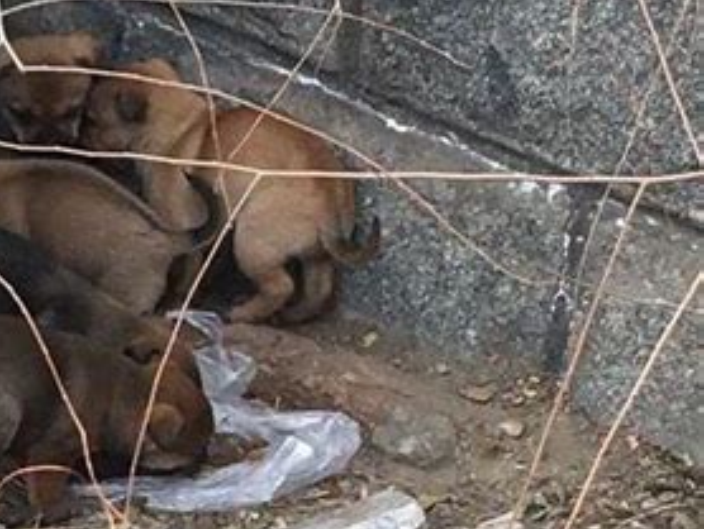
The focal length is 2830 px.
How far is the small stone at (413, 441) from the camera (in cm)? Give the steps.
Edge pixels: (370, 437), (457, 437)
True span ≈ 16.2 cm
Span in pixels = 457 - 370 = 87 px
Depth = focal length × true span / span in pixels = 2830 × 16.2 / 87 = 527.0 cm
